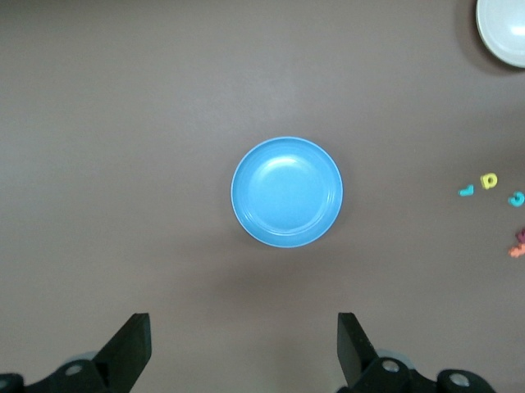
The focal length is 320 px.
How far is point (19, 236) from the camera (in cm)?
59.2
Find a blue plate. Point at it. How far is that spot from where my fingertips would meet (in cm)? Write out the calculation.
Where the fingertips would meet: pixel (245, 320), depth ≈ 16.4 cm
Blue plate: pixel (287, 192), depth ≈ 57.9 cm
Forward = object depth - fingertip depth = 57.9 - 16.4 = 41.5 cm
Right of the fingertips ≈ 5.1 cm
Down from the fingertips ≈ -7.5 cm
Total distance = sqrt(forward^2 + right^2 + down^2) = sqrt(41.5^2 + 5.1^2 + (-7.5)^2) = 42.5 cm
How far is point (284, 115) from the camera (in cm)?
56.5
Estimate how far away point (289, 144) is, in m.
0.562
